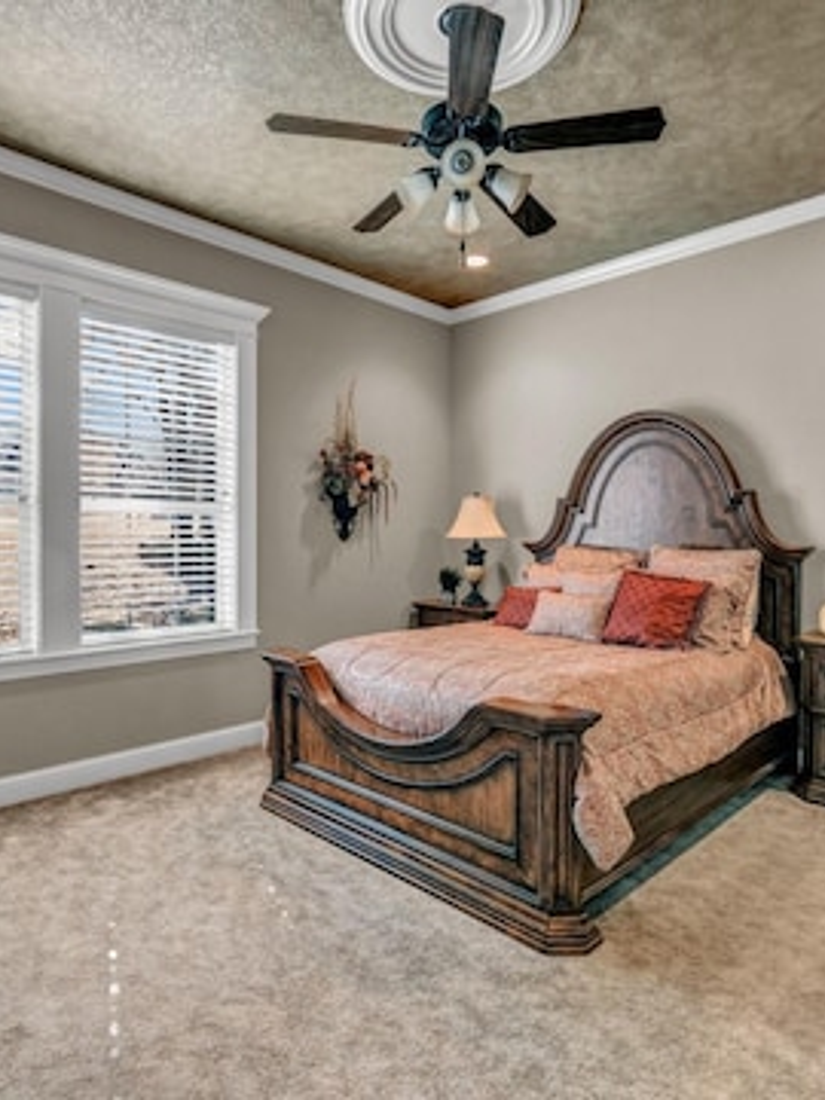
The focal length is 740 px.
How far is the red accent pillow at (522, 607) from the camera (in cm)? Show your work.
Edges: (493, 621), (559, 590)
True size ≈ 40.4 cm
Size in the image = √((559 - 493)² + (621 - 590)²) = 73 px
Distance from the camera = focal length · true size / size in the image = 740 · 40.4 / 73 = 409.5 cm
